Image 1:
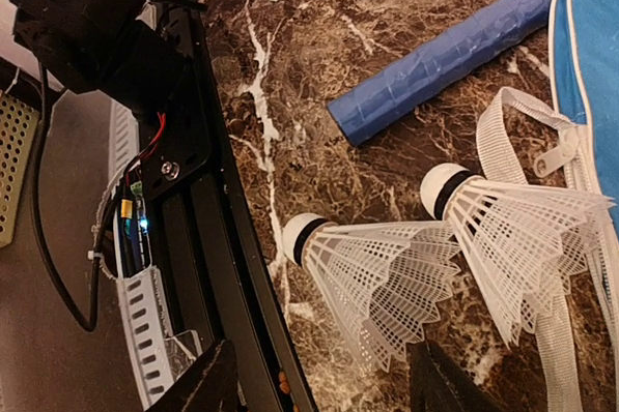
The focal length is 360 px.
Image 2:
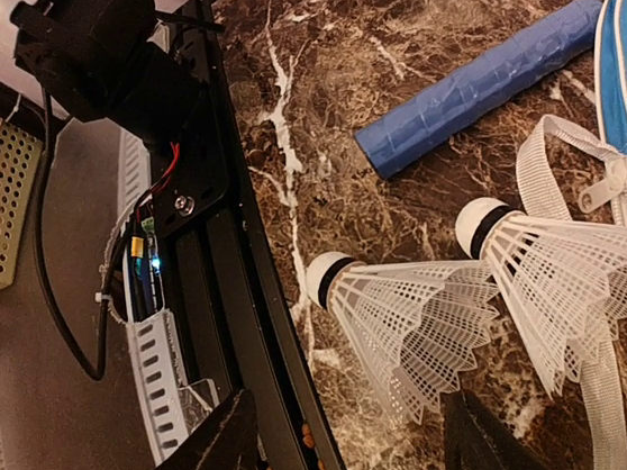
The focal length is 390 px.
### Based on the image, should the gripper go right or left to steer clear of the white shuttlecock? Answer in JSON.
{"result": "left"}

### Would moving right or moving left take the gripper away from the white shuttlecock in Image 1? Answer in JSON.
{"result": "left"}

